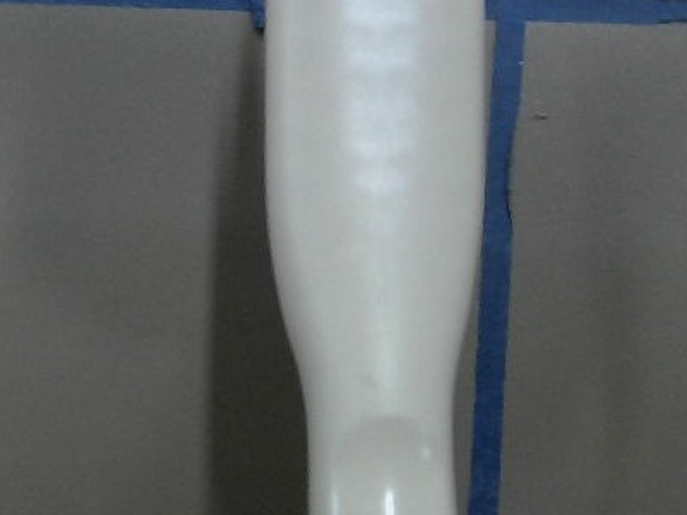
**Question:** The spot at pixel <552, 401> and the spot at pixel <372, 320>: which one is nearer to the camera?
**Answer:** The spot at pixel <372, 320>.

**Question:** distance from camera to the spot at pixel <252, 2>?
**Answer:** 10.5 inches.

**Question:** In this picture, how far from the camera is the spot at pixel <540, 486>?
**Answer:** 10.7 inches.

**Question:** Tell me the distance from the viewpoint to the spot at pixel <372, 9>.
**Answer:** 4.7 inches.

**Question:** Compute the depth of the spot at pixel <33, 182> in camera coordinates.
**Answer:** 10.6 inches.

